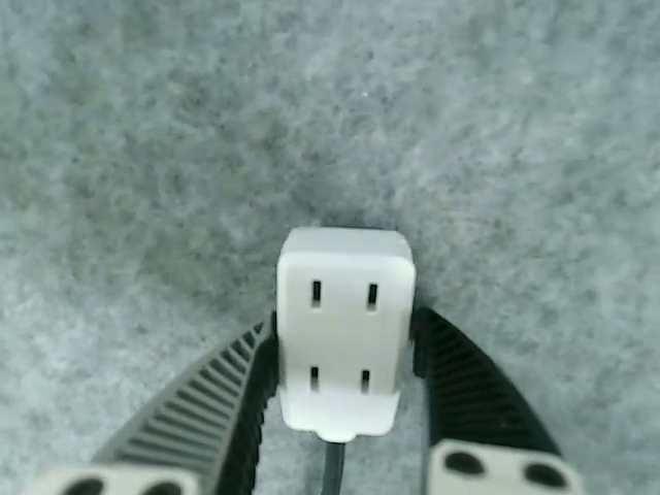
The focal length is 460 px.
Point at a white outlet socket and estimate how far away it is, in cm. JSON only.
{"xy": [345, 272], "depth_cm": 10.0}
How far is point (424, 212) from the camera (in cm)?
11.5
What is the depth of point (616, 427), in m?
0.13
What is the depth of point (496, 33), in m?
0.10
